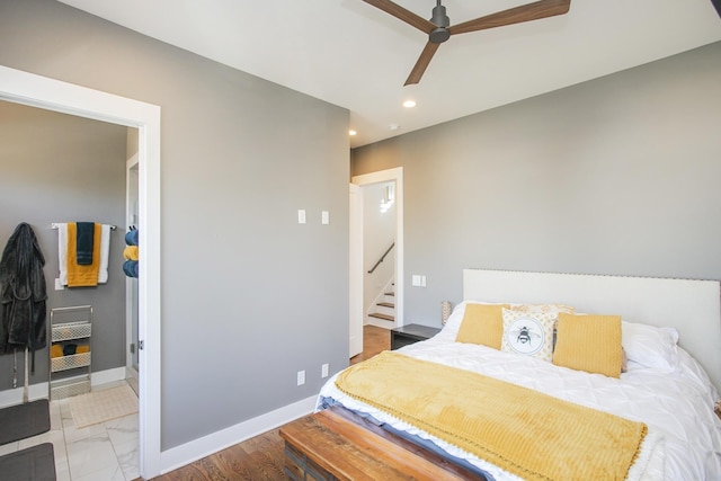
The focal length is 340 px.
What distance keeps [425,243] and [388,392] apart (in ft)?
7.24

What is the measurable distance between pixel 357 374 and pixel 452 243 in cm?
198

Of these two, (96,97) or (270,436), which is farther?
(270,436)

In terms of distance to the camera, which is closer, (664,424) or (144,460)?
(664,424)

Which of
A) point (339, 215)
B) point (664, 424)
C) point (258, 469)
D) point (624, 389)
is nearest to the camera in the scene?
point (664, 424)

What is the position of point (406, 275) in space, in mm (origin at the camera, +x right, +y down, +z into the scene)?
(529, 405, 3885)

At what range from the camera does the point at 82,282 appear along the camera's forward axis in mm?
3377

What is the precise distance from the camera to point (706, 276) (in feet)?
7.28

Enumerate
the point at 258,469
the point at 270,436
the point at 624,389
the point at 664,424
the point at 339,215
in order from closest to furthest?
1. the point at 664,424
2. the point at 624,389
3. the point at 258,469
4. the point at 270,436
5. the point at 339,215

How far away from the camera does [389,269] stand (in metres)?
6.56

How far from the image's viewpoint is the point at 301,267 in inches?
115

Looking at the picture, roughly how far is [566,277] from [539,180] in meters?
0.87

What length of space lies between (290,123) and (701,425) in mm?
3123

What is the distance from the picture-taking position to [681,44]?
2215 mm

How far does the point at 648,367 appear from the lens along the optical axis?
2061mm

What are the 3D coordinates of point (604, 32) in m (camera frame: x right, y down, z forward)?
(1.51, -1.29, 2.07)

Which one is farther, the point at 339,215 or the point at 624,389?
the point at 339,215

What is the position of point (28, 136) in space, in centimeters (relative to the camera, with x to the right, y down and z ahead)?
(-310, -97, 313)

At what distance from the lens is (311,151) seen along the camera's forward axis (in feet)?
9.84

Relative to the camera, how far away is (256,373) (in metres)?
2.61

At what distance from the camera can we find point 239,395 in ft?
8.27

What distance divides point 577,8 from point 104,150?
14.2 ft

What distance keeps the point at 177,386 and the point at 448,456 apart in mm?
1780
